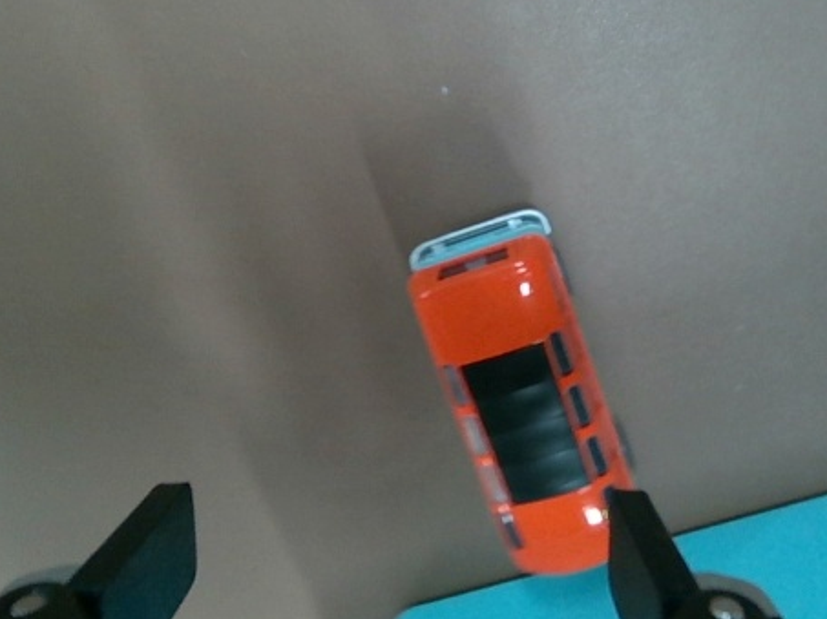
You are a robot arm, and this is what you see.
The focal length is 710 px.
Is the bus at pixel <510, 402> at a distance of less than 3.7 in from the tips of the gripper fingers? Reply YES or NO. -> YES
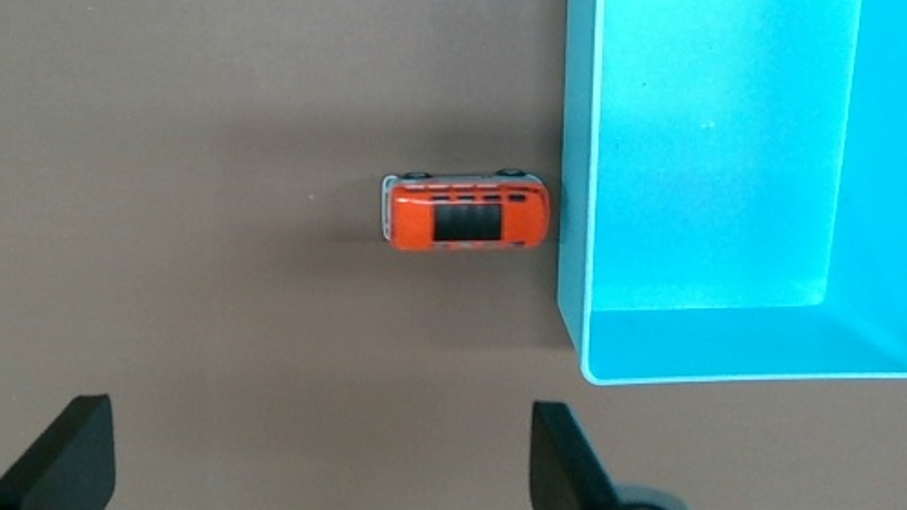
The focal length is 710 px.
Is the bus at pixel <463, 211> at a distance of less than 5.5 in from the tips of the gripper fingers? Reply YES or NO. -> NO
